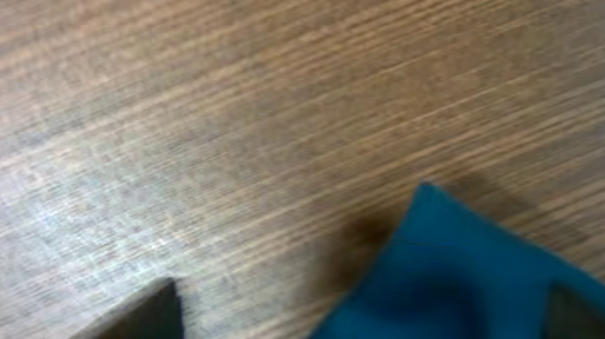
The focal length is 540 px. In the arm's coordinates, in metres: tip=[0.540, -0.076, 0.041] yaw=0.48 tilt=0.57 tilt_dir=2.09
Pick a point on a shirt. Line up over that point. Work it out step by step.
Shirt: at (435, 296)
Spot straight below the gripper: (367, 262)
Gap right in the image ≈ 0.017 m
Gap up in the image ≈ -0.007 m
Image right, in the arm's axes = (cos(yaw), sin(yaw)) = (cos(0.48), sin(0.48)) = (0.887, 0.462)
Image up, in the arm's axes = (-sin(yaw), cos(yaw)) = (-0.462, 0.887)
Move = gap right * image right + gap up * image up = 0.017 * (0.887, 0.462) + (-0.007) * (-0.462, 0.887) = (0.018, 0.002) m
New position = tip + move = (0.540, -0.076) + (0.018, 0.002) = (0.558, -0.074) m
Length of the move = sqrt(0.018^2 + 0.002^2) = 0.018 m
Lined up to begin with (within 0.02 m)? 0.018 < 0.02, so yes
